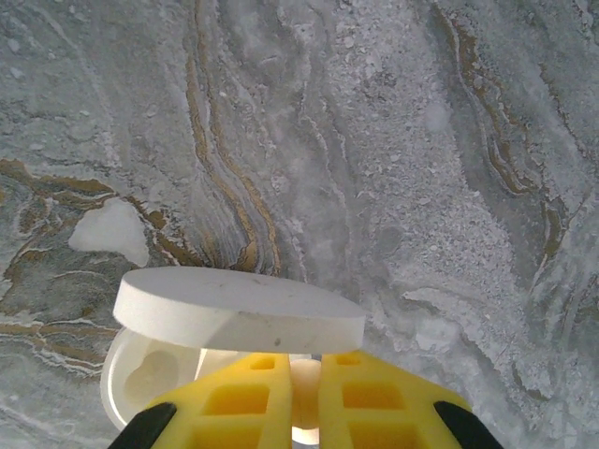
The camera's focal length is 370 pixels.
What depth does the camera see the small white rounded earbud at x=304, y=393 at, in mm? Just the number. 88
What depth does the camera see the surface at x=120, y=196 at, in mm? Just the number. 106
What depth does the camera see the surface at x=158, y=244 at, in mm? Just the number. 111
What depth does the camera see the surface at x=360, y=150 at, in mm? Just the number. 137
